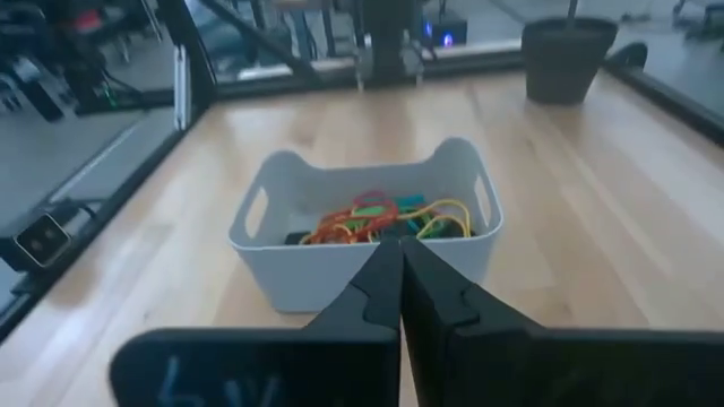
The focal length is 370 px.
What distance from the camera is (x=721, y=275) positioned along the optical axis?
28.0 centimetres

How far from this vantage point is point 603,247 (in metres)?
0.32

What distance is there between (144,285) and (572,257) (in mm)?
388

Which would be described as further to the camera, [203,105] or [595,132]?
[203,105]

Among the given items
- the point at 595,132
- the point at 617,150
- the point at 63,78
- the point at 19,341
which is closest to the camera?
the point at 19,341

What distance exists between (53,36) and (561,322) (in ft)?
2.79

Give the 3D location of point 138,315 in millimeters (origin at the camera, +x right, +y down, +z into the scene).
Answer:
(-192, 99, 317)

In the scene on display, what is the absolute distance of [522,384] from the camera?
40mm

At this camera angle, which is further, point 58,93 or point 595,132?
point 58,93

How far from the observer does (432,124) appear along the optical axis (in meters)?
0.54

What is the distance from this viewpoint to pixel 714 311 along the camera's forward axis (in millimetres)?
258

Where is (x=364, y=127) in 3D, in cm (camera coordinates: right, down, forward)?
(0.7, -11.5, 56.1)

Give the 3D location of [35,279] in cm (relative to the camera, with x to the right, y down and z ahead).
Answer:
(-32.0, 7.7, 36.0)

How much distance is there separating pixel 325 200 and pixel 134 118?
21.74 inches

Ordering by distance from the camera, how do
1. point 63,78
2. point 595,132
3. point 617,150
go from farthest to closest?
point 63,78, point 595,132, point 617,150

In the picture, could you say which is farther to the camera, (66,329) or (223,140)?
(223,140)

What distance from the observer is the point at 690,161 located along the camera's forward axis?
39.8 cm

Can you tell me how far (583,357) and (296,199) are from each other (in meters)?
0.36

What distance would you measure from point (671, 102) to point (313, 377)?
0.64 m

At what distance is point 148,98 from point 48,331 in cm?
55.4

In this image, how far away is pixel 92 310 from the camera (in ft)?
1.07

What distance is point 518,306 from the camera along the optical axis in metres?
0.28

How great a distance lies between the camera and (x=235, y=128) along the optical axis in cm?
61.5
